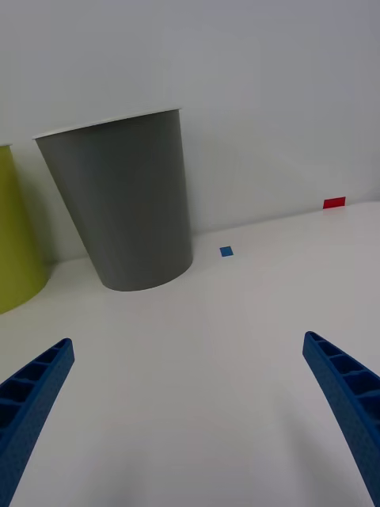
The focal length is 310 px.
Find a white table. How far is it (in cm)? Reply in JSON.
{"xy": [237, 333], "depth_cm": 32.9}
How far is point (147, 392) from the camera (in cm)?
27.7
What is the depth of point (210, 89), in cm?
51.2
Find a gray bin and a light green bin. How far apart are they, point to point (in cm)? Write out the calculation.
Gray bin: pixel (131, 206), depth: about 39.3 cm
Light green bin: pixel (16, 238), depth: about 46.1 cm
Offset across the image: about 18.9 cm
Depth offset = 46.1 - 39.3 = 6.8 cm
Distance = sqrt(offset across the image^2 + depth offset^2) = sqrt(18.9^2 + 6.8^2) = 20.1 cm
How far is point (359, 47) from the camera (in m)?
0.501
